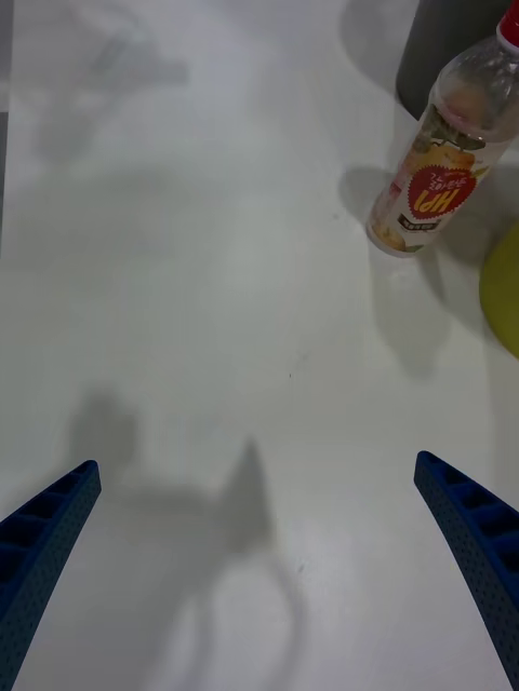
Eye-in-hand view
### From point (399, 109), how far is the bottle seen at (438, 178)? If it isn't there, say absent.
Somewhere around 21.9 cm.

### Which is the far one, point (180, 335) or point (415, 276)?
Farther: point (415, 276)

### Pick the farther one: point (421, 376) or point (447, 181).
Point (421, 376), by depth.

